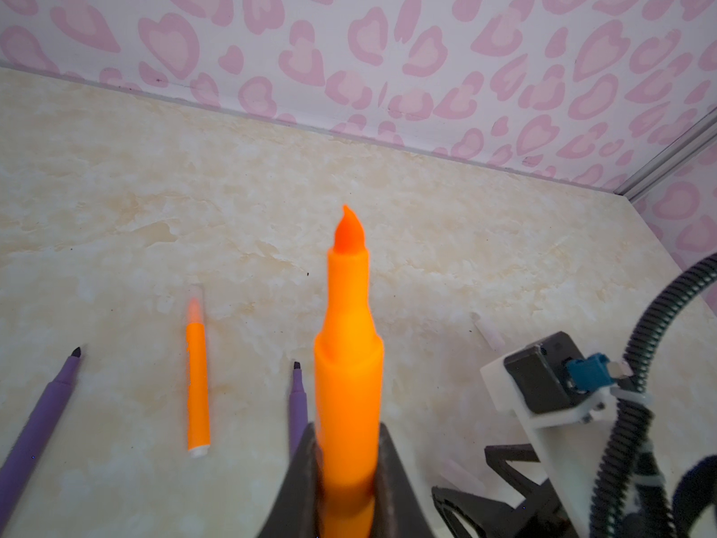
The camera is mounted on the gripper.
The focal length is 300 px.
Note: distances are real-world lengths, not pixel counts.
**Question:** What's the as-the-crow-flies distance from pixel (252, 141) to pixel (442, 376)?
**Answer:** approx. 37.8 cm

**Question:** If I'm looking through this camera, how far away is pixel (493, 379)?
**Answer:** approx. 18.0 cm

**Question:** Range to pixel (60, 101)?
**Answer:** approx. 35.9 cm

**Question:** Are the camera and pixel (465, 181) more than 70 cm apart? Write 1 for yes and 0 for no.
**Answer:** 0

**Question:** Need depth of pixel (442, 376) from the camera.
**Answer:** approx. 31.9 cm

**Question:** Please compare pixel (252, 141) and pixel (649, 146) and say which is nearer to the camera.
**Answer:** pixel (252, 141)

